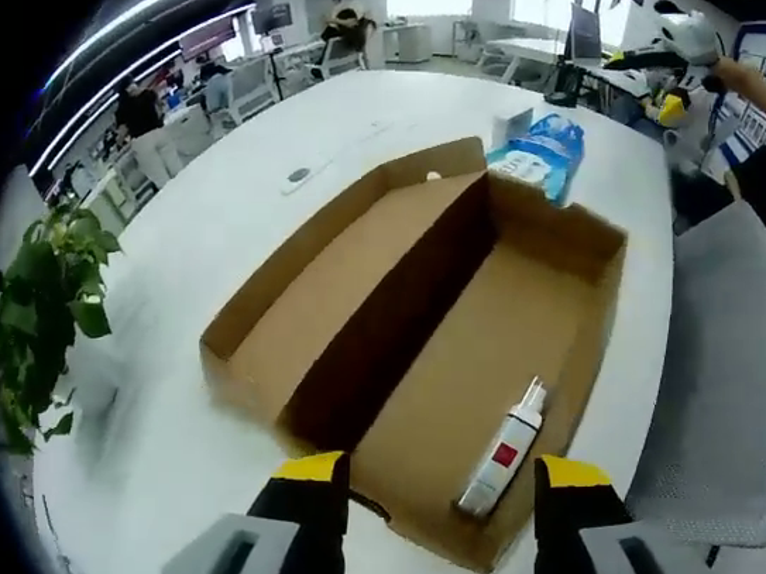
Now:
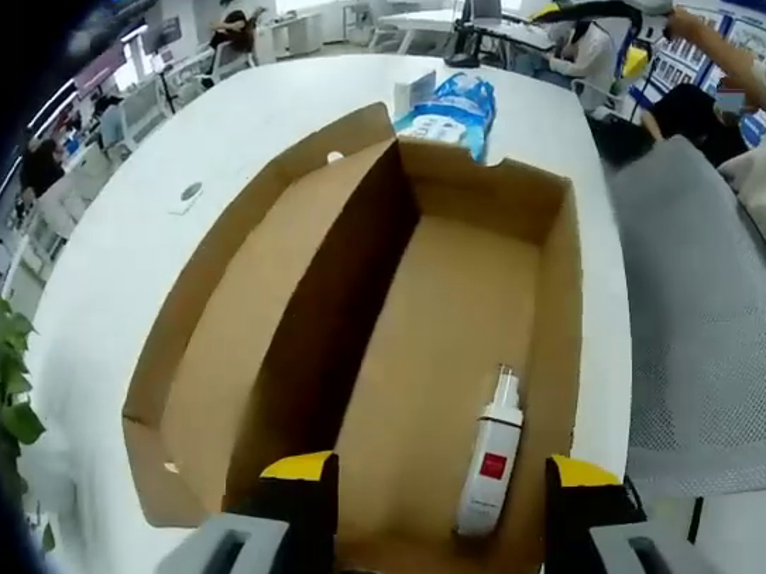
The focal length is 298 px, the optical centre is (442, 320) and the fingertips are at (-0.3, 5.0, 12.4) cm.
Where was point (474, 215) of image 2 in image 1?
[542, 249]
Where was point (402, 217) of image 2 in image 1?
[481, 239]
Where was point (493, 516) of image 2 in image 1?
[492, 498]
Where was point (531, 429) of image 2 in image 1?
[543, 433]
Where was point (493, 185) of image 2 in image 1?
[560, 225]
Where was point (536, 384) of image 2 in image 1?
[560, 397]
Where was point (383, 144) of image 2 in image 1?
[474, 174]
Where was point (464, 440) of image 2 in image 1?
[487, 432]
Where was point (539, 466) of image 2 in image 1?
[533, 463]
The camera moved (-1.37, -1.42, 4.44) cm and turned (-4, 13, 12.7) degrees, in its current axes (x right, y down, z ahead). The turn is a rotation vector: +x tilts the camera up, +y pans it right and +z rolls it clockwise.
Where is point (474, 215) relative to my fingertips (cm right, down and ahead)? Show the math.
Match in image 1: (542, 249)
Lens distortion: too large to triangulate
Depth ≈ 27.2 cm
Right of the camera ≈ 3.0 cm
Down from the camera ≈ -10.1 cm
From the fingertips = (right, down, depth) - fingertips = (3.0, -10.1, 27.2) - (-0.3, 5.0, 12.4) = (3.3, -15.1, 14.8) cm
Between the fingers? no
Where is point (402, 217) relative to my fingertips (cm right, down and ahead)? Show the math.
Match in image 1: (481, 239)
Lens distortion: too large to triangulate
Depth ≈ 26.7 cm
Right of the camera ≈ -3.8 cm
Down from the camera ≈ -9.7 cm
From the fingertips = (right, down, depth) - fingertips = (-3.8, -9.7, 26.7) - (-0.3, 5.0, 12.4) = (-3.5, -14.7, 14.3) cm
Between the fingers? no
